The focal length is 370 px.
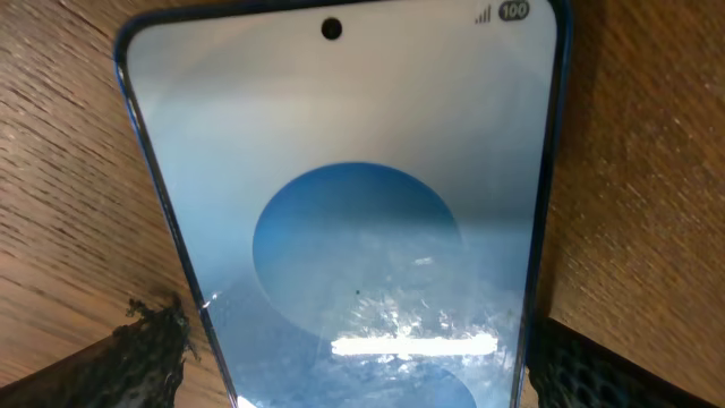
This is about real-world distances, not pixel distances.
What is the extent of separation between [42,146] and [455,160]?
0.09 meters

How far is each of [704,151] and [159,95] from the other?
0.11 metres

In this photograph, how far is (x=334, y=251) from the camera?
82mm

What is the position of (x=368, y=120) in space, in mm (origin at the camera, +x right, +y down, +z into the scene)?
(1, -16, 70)

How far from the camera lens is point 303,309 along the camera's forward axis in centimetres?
8.9

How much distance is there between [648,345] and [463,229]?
2.85 inches

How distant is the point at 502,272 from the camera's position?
85mm

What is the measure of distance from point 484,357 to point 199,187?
0.08 meters

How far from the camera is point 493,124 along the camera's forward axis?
70 millimetres

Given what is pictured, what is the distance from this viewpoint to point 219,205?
0.258 ft

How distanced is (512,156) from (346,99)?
0.04m

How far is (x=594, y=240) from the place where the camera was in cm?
8.9

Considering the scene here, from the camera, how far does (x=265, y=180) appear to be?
2.98 inches

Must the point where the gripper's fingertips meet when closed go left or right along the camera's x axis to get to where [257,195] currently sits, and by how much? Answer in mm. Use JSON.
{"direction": "left", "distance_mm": 21}

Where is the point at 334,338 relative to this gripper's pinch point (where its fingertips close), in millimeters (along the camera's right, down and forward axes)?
(-6, 0, -3)

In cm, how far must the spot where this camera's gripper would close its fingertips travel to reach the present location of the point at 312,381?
1.9

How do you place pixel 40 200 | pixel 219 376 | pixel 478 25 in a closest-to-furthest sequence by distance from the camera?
1. pixel 478 25
2. pixel 40 200
3. pixel 219 376

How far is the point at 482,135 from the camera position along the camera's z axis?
0.233 feet

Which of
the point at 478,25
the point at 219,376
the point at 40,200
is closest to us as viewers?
the point at 478,25

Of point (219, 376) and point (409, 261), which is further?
point (219, 376)

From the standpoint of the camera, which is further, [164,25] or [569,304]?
[569,304]

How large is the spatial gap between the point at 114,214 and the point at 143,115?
0.03 m

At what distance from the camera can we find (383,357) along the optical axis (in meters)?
0.09

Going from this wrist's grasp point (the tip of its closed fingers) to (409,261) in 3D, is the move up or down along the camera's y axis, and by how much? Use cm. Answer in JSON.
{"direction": "up", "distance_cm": 2.1}

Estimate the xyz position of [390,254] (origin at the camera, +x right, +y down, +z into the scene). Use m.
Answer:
(0.006, 0.011, 0.082)

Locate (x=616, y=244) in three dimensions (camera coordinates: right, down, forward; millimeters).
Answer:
(62, 10, 89)
